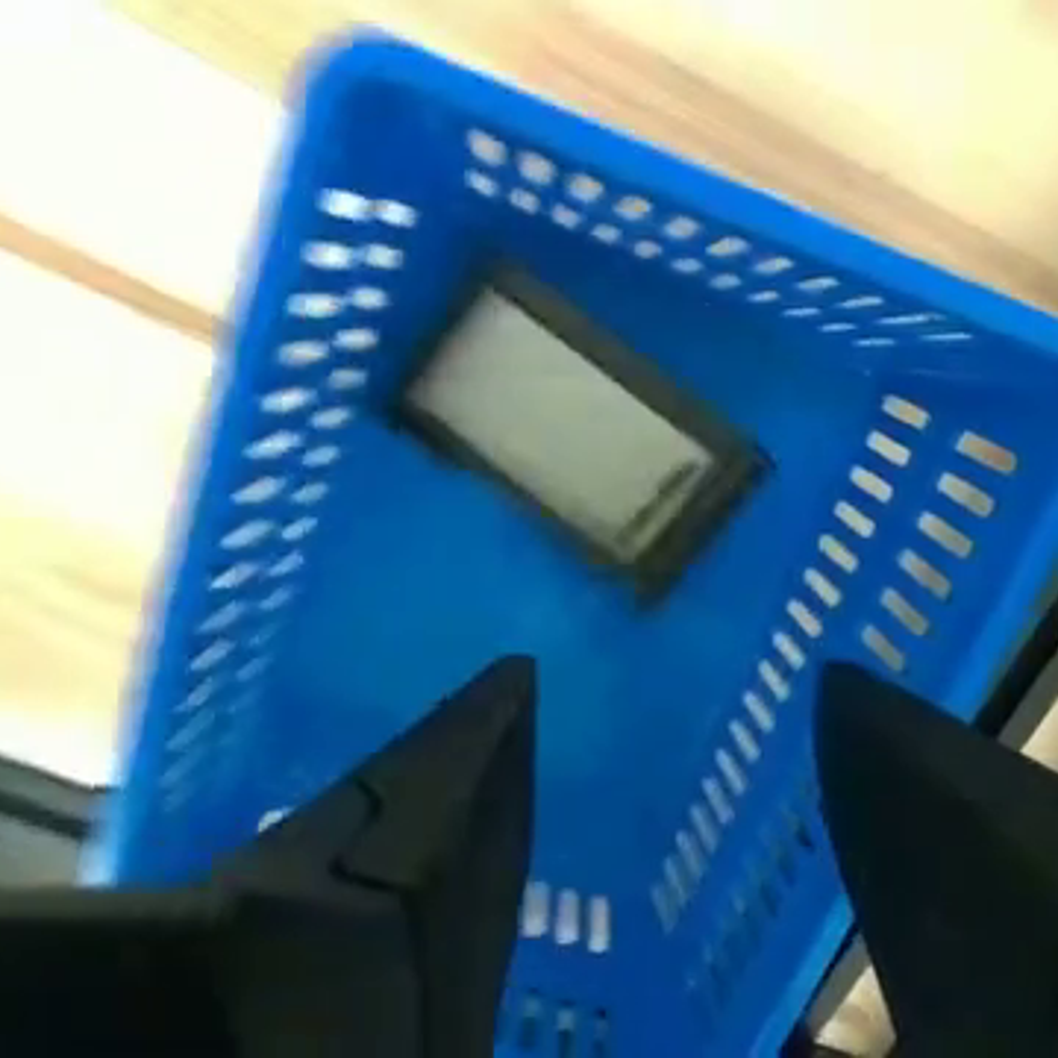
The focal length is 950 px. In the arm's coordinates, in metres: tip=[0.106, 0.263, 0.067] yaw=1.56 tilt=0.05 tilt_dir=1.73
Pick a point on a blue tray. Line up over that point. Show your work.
Blue tray: pixel (324, 504)
Spot straight below the gripper: (631, 511)
Offset right in the picture ≈ -0.057 m
Offset up in the picture ≈ -0.002 m
Picture right, in the arm's axes = (cos(yaw), sin(yaw)) = (cos(1.56), sin(1.56)) = (0.011, 1.000)
Picture up, in the arm's axes = (-sin(yaw), cos(yaw)) = (-1.000, 0.011)
Move = offset right × picture right + offset up × picture up = -0.057 × (0.011, 1.000) + (-0.002) × (-1.000, 0.011) = (0.001, -0.057) m
New position = tip + move = (0.106, 0.263) + (0.001, -0.057) = (0.107, 0.206) m
Distance to move = √(0.001² + (-0.057)²) = 0.057 m
Lined up before the move (within 0.02 m)? 0.057 ≥ 0.02, so no
